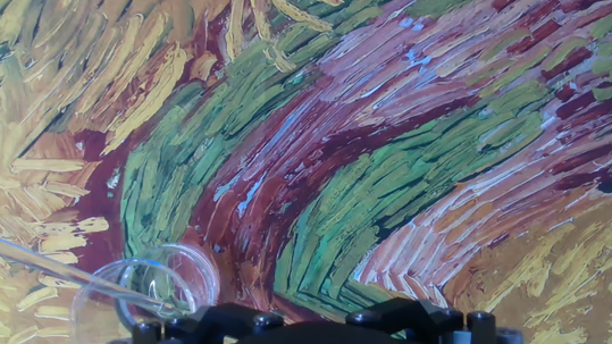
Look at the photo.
Prompt: Estimate the distance from the camera to the surface at x=575, y=316.
Response: ~42 centimetres

Prompt: Could you estimate how far the surface at x=31, y=125 is from the camera?
Response: ~42 centimetres

Prompt: What's the distance from my viewpoint to the surface at x=425, y=13?
Response: ~41 centimetres

Prompt: Let me know the depth of the surface at x=434, y=90.
Response: ~42 centimetres

Prompt: Give the depth of the surface at x=271, y=70 relative to the camera.
Response: ~42 centimetres

Prompt: The surface at x=31, y=125 and the surface at x=27, y=250: distance?
Response: ~10 centimetres

Prompt: The surface at x=27, y=250 closer than 18 centimetres to the lens? (Y/N)
Response: N

Prompt: How far into the scene is the surface at x=192, y=185, counting from the camera?
Response: ~42 centimetres

